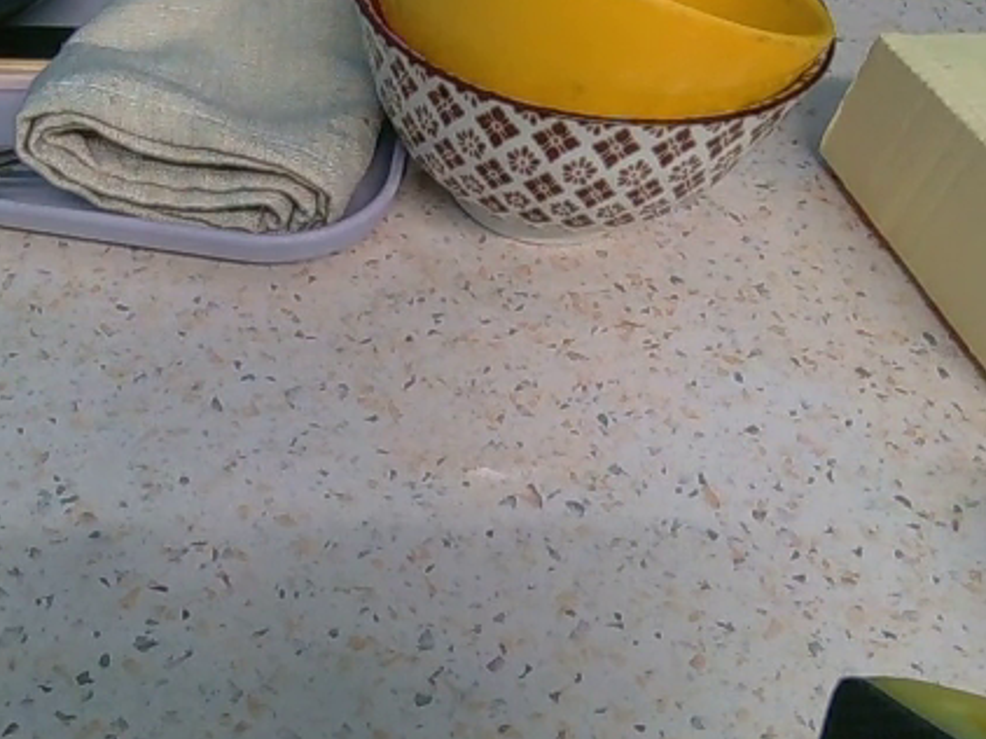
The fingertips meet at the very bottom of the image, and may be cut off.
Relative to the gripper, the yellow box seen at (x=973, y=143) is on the right.
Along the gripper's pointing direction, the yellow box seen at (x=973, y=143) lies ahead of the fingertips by 0.16 m.
